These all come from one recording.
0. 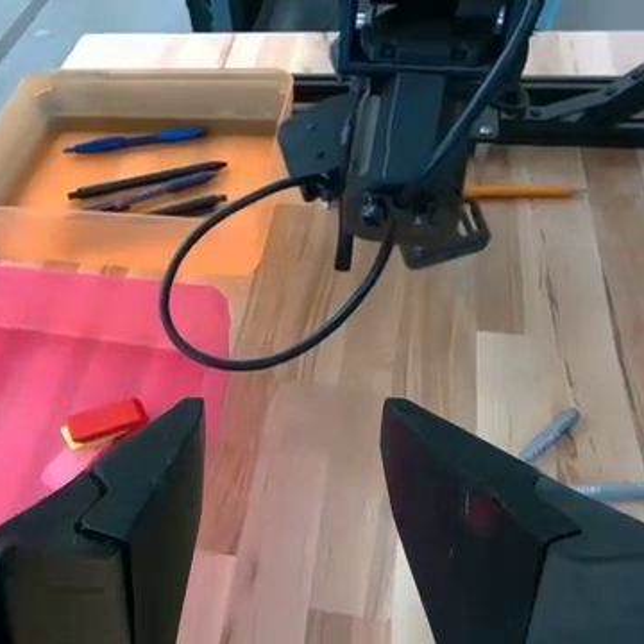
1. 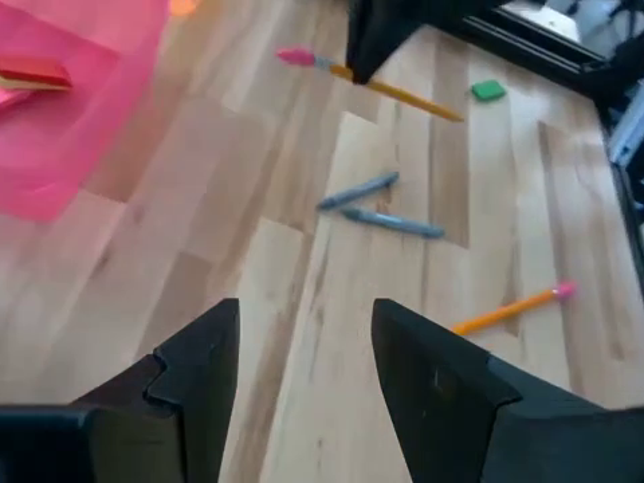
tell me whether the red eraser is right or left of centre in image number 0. left
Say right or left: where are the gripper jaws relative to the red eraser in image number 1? right
